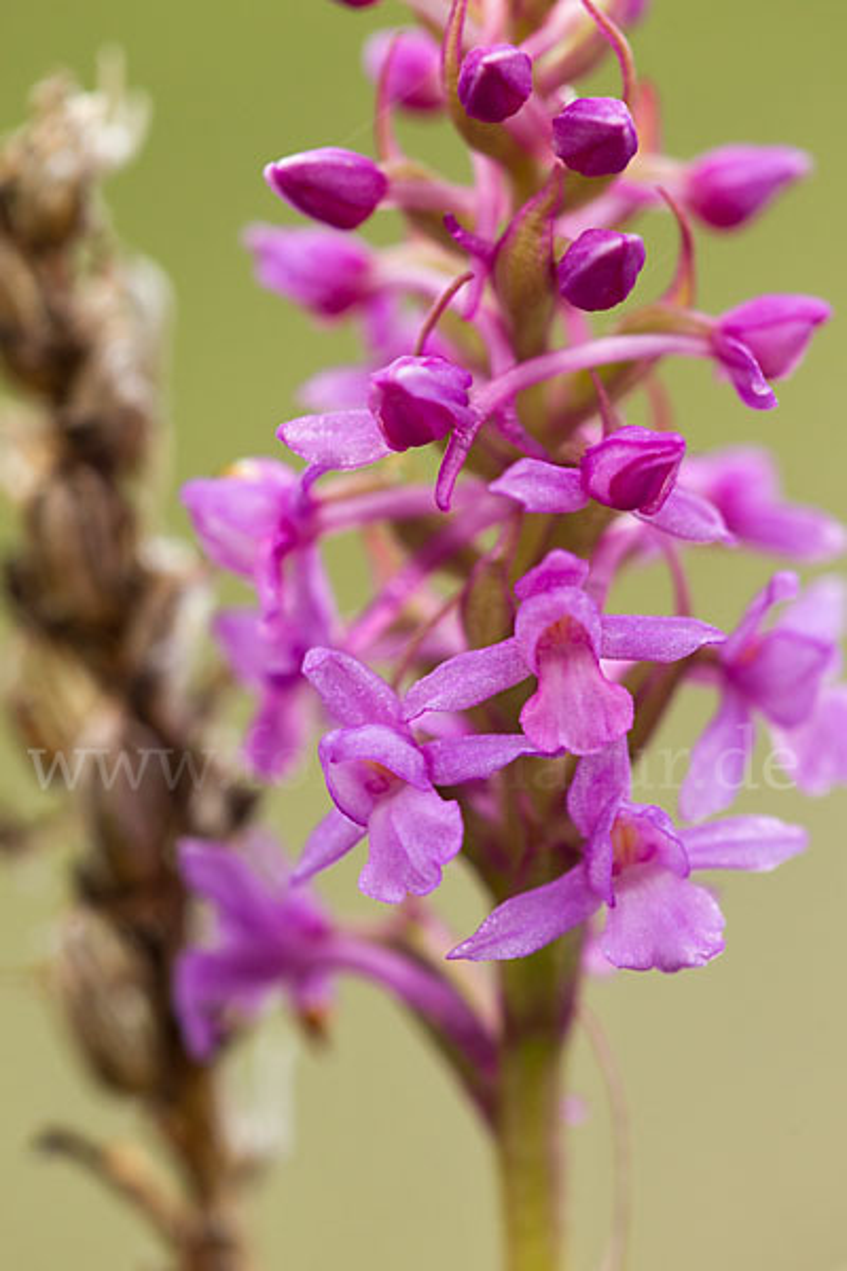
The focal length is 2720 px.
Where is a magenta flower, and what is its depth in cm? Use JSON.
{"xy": [634, 880], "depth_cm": 8.0}
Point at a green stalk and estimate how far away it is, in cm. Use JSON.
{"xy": [534, 1102], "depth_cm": 8.9}
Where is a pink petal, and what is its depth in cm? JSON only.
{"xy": [532, 920], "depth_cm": 8.0}
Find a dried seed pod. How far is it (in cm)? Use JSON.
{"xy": [109, 1003], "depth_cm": 9.7}
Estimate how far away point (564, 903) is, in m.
0.080
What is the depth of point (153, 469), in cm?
10.1
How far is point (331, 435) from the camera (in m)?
0.078
